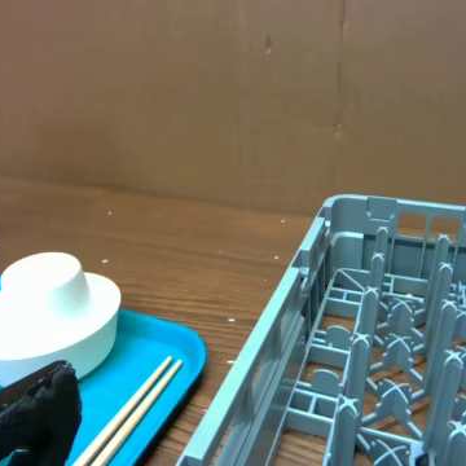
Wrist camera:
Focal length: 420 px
**Question:** Lateral offset direction of the bowl @ (43, 322) relative to the TCP: left or right?
Options: right | left
**Answer:** left

**Question:** How far forward is the bowl @ (43, 322), measured from the fingertips along where the gripper points?
Options: 4.5 centimeters | 9.1 centimeters | 18.8 centimeters | 2.2 centimeters
**Answer:** 18.8 centimeters

